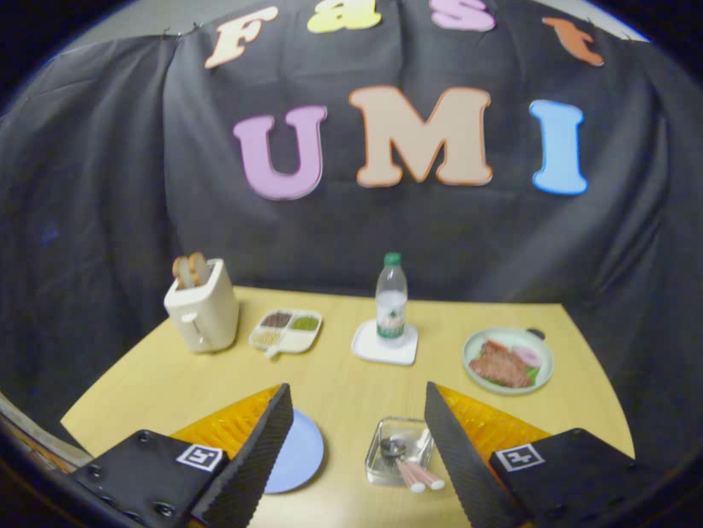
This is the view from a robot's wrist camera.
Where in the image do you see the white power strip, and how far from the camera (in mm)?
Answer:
Not visible.
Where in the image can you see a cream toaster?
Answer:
[201, 310]
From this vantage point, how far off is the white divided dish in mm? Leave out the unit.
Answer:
646
